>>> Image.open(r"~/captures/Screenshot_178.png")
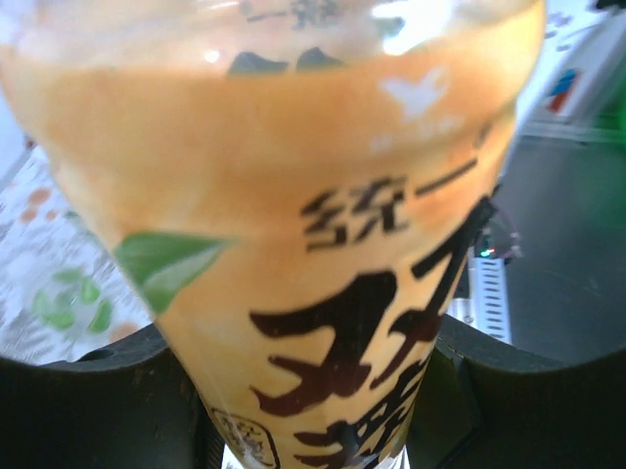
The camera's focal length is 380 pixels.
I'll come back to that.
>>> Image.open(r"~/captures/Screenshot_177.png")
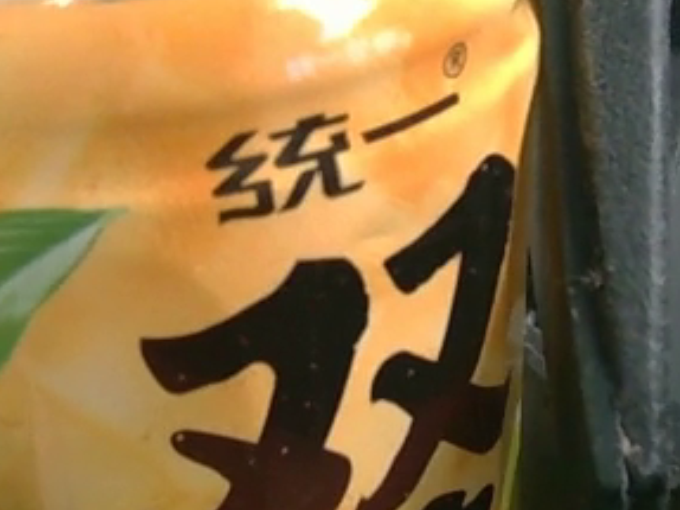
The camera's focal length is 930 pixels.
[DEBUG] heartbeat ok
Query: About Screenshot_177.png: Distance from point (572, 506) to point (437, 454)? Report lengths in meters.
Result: 0.013 meters
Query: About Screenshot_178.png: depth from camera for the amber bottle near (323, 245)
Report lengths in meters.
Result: 0.053 meters
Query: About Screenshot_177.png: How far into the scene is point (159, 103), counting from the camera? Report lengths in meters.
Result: 0.050 meters
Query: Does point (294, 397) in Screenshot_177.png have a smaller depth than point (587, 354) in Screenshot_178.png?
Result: Yes
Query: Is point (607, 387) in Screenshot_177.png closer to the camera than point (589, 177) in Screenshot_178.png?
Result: Yes
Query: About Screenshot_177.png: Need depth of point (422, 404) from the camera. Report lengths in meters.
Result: 0.072 meters
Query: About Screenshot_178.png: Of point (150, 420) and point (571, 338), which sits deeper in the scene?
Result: Point (571, 338)
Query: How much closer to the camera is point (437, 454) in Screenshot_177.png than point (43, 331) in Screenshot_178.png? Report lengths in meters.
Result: 0.441 meters
